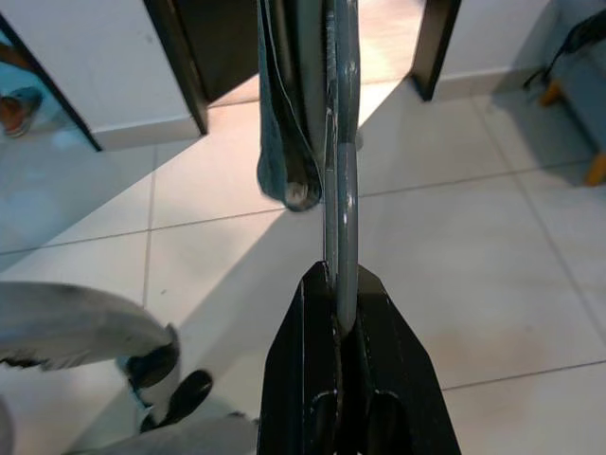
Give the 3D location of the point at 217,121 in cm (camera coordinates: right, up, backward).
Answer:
(-24.9, 32.3, -122.3)

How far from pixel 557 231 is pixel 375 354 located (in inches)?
42.20

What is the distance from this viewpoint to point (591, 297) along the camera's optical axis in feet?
2.834

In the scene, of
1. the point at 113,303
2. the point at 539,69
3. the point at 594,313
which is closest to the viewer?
the point at 113,303

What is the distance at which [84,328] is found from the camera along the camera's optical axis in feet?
1.461

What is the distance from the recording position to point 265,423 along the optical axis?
0.064 metres

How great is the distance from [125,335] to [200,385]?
1.308 feet

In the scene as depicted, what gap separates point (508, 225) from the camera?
957 mm

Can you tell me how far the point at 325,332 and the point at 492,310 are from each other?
0.938 meters

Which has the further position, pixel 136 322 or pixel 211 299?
pixel 211 299

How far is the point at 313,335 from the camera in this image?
0.226ft

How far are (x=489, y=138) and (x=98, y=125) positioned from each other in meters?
1.142

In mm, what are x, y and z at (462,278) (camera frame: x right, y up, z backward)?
(397, -130, -909)

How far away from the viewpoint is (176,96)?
108.5cm

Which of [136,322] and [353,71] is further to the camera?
[136,322]

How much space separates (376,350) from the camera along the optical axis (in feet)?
0.223

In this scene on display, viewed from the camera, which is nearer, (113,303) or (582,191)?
(113,303)

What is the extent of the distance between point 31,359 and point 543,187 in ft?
3.676

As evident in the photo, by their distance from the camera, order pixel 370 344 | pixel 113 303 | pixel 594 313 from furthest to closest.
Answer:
pixel 594 313
pixel 113 303
pixel 370 344

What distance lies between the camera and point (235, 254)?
993mm

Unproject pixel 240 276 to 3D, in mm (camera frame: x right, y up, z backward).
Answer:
(-137, -131, -961)

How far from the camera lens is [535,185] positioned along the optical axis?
999 millimetres

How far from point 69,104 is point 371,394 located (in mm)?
1252
